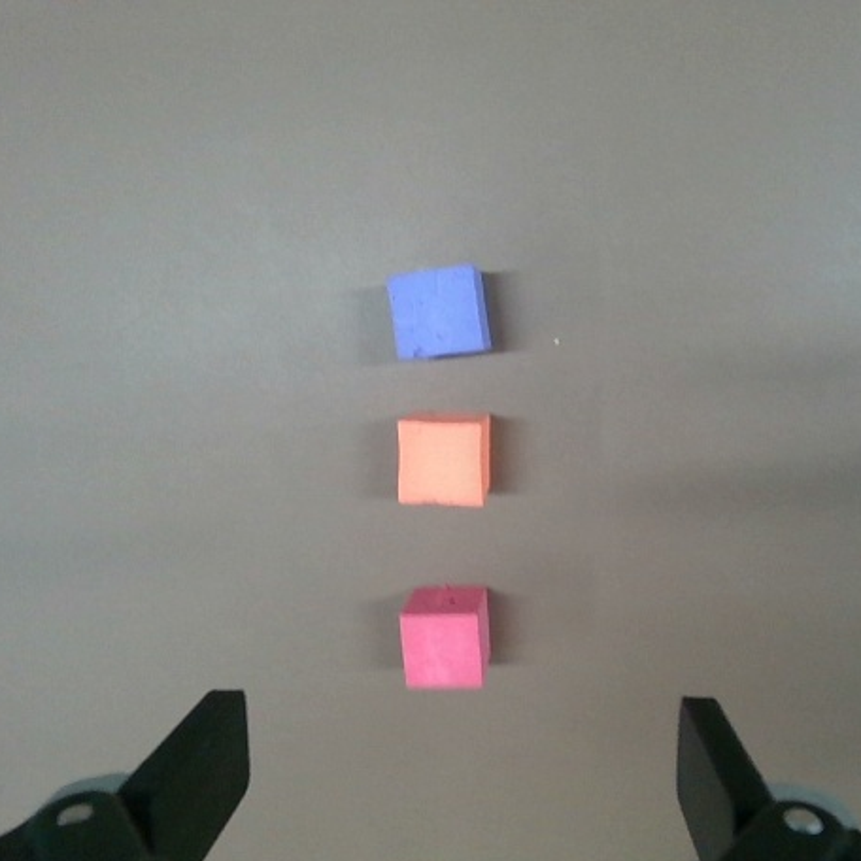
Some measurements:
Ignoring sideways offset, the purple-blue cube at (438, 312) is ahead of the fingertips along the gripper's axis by 353 millimeters.
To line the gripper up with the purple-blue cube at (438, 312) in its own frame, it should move 39 millimeters left and 134 millimeters up.
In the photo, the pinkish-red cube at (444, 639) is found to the left of the gripper.
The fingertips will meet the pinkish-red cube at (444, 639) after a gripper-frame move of 39 millimeters left, 105 millimeters down and 377 millimeters forward.
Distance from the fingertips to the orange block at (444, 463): 370 millimeters.
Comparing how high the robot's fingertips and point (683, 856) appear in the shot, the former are higher.
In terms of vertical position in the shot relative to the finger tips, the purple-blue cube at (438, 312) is further up.
